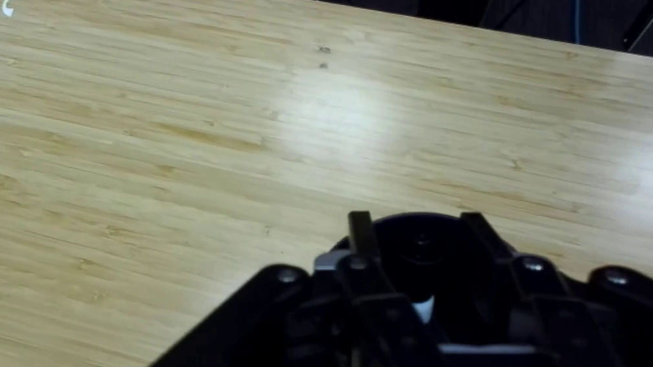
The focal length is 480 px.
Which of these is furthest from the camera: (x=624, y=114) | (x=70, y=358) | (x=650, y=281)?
(x=624, y=114)

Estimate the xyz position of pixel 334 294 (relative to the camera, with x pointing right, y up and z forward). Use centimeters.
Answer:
(0.2, -2.8, 12.0)

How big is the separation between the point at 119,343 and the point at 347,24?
10.40 inches

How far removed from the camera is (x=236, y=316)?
0.336ft

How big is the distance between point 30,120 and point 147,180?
101 millimetres

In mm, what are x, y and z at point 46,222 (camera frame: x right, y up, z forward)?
(-179, -25, 308)

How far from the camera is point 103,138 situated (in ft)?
1.08

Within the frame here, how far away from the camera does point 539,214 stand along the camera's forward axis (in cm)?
29.8

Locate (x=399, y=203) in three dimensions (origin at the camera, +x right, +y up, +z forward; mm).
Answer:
(47, -13, 304)

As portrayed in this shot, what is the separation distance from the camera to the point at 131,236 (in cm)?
30.2

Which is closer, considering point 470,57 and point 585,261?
point 585,261

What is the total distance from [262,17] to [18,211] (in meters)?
0.21

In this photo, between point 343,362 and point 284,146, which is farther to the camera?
point 284,146

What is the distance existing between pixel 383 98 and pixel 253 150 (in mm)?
97

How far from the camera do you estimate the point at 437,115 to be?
327 millimetres

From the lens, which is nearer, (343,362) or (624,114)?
(343,362)

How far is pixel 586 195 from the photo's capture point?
0.988 ft

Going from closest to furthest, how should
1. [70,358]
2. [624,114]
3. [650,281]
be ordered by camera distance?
[650,281] → [70,358] → [624,114]

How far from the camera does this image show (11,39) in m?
0.37

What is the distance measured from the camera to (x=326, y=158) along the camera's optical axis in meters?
0.32

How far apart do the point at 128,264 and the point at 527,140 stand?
26.8 cm

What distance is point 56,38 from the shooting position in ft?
1.19

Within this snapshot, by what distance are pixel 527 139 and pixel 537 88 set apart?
4.1 cm
